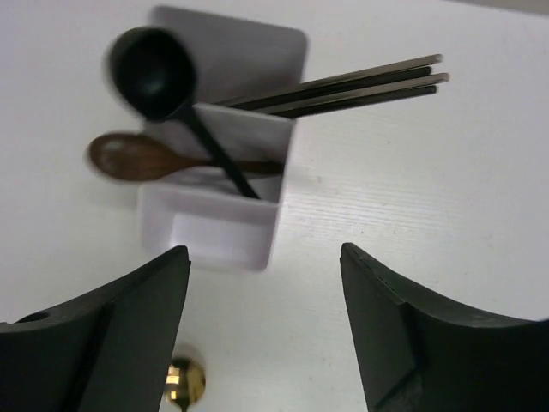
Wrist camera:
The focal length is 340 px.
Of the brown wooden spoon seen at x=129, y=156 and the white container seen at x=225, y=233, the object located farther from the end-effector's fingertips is the white container.
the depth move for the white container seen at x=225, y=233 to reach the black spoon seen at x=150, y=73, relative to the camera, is closer
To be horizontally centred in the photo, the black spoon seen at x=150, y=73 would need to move right.
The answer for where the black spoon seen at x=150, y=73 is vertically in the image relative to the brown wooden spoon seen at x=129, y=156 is up.
